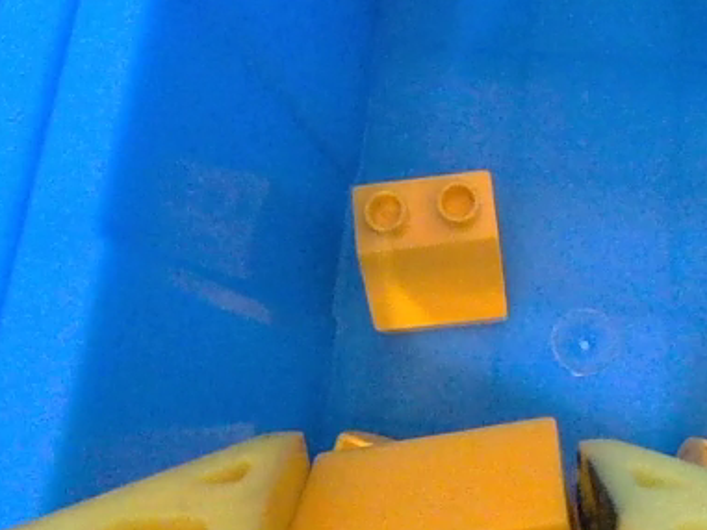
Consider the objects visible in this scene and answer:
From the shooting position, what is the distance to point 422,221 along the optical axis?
15.8cm

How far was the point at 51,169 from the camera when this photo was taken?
88 mm

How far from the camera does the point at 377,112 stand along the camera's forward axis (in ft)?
0.64

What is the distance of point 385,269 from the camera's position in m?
0.16

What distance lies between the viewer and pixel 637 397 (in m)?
0.17

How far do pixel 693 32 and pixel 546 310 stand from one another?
0.09 metres

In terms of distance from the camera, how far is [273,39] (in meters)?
0.13

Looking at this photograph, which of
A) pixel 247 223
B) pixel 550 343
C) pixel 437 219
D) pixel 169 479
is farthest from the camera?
pixel 550 343

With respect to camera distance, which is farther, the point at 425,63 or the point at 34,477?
the point at 425,63

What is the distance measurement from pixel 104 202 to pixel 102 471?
3.2cm

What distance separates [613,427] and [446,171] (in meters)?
0.08

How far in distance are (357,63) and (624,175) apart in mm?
75

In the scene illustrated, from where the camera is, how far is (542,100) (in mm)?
188

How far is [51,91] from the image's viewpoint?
91mm

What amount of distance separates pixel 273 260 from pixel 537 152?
0.08 metres

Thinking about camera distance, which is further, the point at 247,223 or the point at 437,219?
the point at 437,219

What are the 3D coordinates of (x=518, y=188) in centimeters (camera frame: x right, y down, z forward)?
(4.3, -2.0, 18.6)

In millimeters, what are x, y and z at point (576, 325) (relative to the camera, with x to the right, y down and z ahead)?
(55, 15, 177)

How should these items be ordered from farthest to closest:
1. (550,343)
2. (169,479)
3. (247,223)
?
(550,343), (247,223), (169,479)

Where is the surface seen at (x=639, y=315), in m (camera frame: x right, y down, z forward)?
(0.070, 0.013, 0.175)

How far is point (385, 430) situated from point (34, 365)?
11.1cm

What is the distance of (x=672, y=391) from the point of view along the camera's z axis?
0.17 meters
